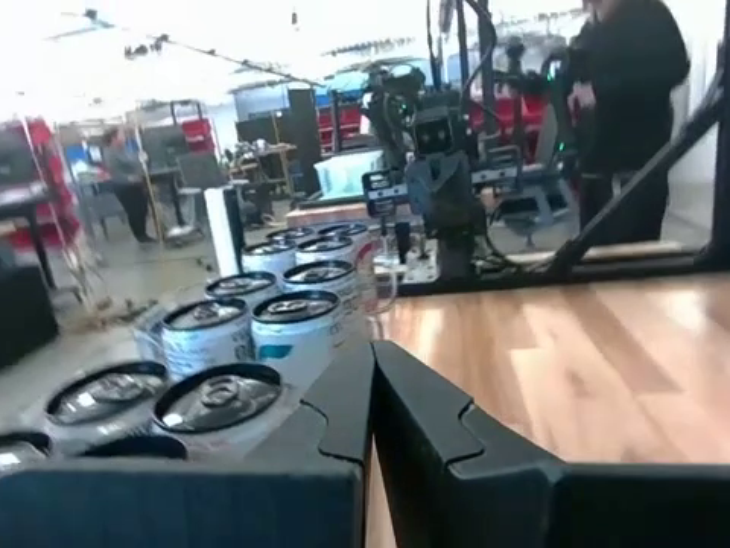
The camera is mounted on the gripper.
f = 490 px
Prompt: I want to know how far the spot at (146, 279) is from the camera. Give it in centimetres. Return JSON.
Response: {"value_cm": 390.2}

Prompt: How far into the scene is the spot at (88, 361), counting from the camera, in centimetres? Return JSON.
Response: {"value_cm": 287.4}

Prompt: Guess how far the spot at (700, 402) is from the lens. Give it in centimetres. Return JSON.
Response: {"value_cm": 40.5}

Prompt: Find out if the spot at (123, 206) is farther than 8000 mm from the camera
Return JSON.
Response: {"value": false}

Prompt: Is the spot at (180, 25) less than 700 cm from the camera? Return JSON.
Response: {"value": true}

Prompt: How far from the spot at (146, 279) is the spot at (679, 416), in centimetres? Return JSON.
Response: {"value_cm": 405.2}

